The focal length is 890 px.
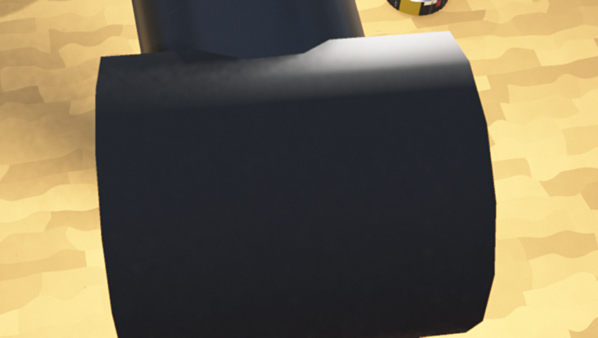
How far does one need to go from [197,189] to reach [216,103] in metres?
0.022

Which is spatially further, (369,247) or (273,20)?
(273,20)

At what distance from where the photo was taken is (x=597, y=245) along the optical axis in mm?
959

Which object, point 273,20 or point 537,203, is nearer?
point 273,20

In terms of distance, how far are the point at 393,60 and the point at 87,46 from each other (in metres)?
0.911

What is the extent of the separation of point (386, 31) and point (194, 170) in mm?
930

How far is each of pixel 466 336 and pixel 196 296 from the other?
0.732 metres

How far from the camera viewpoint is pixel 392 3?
1119 millimetres

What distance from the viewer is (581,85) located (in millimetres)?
1073

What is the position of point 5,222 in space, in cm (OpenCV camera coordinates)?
(-31.3, 5.8, 95.1)

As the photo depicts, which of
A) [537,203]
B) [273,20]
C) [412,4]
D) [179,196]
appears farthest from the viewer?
[412,4]

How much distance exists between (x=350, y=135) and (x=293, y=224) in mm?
25

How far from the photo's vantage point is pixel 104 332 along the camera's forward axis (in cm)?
89.0

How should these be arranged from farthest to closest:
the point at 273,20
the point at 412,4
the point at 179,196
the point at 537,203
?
1. the point at 412,4
2. the point at 537,203
3. the point at 273,20
4. the point at 179,196

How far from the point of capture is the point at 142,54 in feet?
0.750

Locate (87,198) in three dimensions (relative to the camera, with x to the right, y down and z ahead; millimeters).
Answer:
(-231, 32, 970)

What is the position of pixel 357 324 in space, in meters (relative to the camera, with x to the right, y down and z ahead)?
(0.014, 0.039, 0.222)

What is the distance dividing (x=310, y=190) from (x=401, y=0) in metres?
0.930

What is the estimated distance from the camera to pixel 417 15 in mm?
1115

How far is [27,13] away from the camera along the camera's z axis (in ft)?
3.625

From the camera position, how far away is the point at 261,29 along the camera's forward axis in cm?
22.8

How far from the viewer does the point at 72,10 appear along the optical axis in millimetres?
1109

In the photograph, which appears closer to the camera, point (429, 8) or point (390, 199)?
point (390, 199)
